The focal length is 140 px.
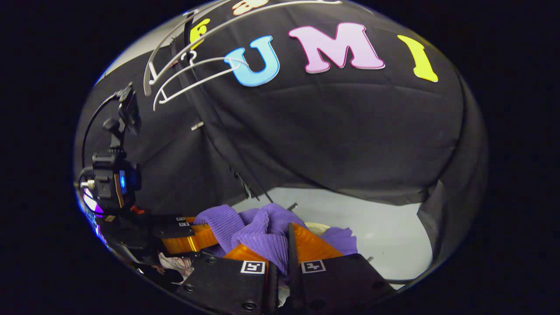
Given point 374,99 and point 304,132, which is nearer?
point 374,99

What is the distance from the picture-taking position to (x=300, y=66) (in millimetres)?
479

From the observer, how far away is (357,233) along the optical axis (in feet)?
2.399

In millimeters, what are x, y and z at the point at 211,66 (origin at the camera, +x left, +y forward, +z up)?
(416, 576, 649)

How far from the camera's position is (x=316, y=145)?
0.786 m

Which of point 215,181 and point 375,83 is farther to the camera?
point 215,181

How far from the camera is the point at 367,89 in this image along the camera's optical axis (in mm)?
419

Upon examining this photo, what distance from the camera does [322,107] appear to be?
1.978 feet

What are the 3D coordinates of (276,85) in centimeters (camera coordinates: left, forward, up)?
(2.1, 60.2, 42.6)

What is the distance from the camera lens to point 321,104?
1.948 feet

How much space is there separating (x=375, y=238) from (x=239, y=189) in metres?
1.299

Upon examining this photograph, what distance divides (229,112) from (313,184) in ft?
2.942

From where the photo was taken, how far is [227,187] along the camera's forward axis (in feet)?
4.160

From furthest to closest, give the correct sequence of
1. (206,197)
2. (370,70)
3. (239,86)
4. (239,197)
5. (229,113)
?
(239,197)
(206,197)
(229,113)
(239,86)
(370,70)

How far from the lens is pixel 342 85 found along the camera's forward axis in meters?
0.468

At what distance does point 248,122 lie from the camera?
0.842 metres

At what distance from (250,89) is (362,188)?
104.2 centimetres

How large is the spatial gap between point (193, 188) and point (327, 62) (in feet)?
4.492

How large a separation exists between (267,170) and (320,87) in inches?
33.02

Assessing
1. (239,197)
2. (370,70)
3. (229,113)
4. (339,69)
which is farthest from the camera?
(239,197)

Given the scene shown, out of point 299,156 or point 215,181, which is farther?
point 215,181

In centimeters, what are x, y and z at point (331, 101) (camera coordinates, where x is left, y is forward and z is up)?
(-23.3, 55.8, 30.9)

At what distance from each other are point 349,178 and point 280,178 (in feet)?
1.880
